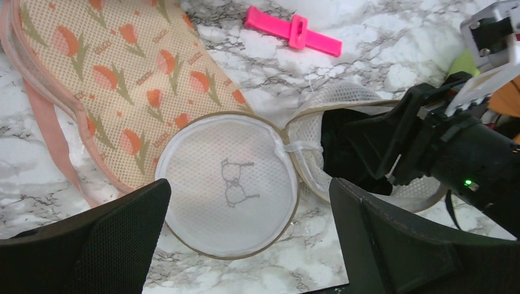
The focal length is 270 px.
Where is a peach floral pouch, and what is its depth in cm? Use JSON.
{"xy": [122, 79], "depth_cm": 29.7}
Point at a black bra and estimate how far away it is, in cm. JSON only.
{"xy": [334, 131], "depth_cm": 32.7}
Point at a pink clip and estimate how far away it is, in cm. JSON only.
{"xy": [294, 30], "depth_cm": 38.7}
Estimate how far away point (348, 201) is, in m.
0.118
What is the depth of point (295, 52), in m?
0.401
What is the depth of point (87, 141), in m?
0.284
